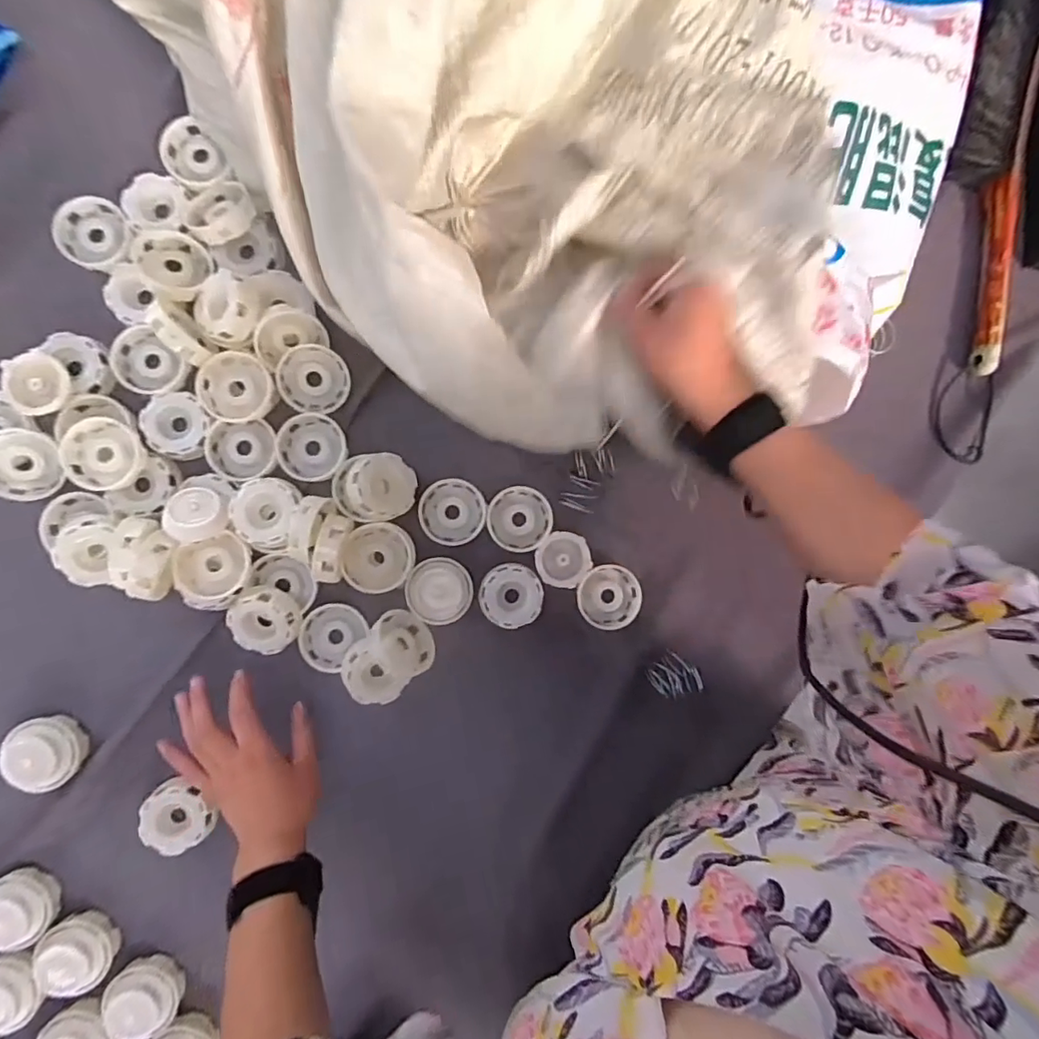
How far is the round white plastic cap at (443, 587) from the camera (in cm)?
51.2
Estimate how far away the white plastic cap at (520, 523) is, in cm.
53.7
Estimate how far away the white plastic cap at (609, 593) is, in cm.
54.7
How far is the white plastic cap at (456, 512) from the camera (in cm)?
53.0
